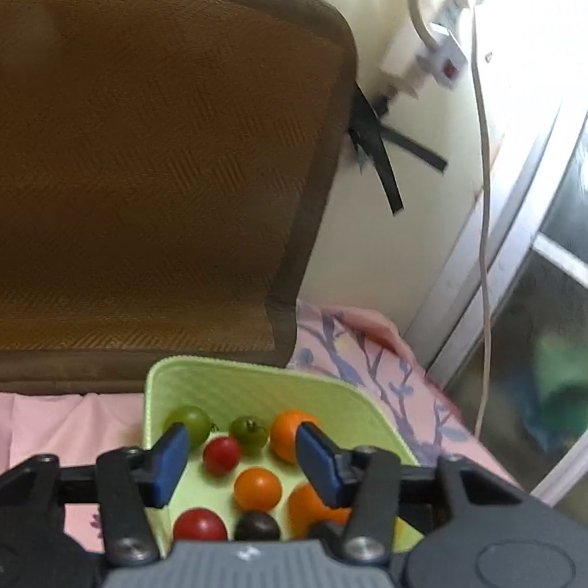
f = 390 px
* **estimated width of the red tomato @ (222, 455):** 2.6 cm
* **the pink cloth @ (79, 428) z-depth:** 22.4 cm
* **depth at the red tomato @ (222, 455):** 22.9 cm
